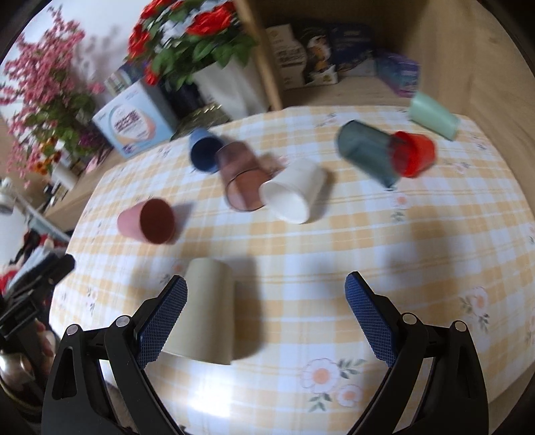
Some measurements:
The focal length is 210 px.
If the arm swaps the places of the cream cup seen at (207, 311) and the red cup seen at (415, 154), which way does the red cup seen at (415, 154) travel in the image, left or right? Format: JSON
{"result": "left"}

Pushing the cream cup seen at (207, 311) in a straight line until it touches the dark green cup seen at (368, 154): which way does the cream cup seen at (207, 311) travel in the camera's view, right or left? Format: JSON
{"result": "right"}

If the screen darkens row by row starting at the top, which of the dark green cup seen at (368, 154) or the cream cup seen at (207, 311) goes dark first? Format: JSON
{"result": "the dark green cup"}

